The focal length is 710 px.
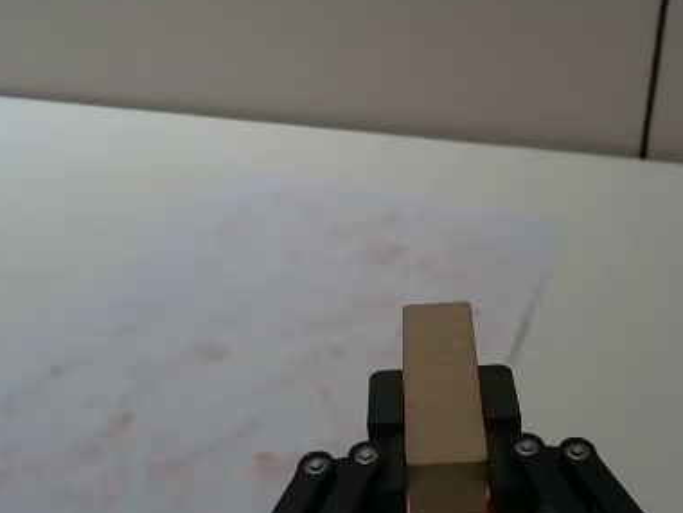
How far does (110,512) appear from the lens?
0.28m

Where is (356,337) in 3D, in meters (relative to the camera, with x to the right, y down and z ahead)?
(0.008, 0.037, 0.328)

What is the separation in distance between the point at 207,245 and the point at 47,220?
0.10m

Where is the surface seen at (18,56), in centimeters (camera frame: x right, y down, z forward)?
(-25.9, -16.2, 59.4)

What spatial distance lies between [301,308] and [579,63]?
240mm

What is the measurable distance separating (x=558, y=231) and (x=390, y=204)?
0.10 metres

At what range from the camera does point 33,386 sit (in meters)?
0.33

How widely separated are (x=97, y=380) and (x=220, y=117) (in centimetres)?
28.0

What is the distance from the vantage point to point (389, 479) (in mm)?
147

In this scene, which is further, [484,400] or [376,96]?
[376,96]

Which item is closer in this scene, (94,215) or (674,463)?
(674,463)

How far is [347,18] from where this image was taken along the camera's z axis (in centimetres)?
47.2

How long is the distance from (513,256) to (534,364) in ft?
0.24

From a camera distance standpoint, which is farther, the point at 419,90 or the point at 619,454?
the point at 419,90

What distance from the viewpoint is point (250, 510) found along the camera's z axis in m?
0.27

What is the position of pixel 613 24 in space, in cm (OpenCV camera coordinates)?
(16.7, -14.3, 40.9)

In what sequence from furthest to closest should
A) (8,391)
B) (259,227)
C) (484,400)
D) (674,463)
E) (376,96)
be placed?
(376,96)
(259,227)
(8,391)
(674,463)
(484,400)

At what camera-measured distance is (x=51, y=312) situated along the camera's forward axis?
1.179 feet

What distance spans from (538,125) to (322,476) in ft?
1.20

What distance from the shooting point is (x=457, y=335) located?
16.5 cm

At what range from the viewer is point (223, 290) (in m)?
0.36

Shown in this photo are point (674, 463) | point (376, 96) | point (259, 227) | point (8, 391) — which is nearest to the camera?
point (674, 463)

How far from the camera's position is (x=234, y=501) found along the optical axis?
276 mm
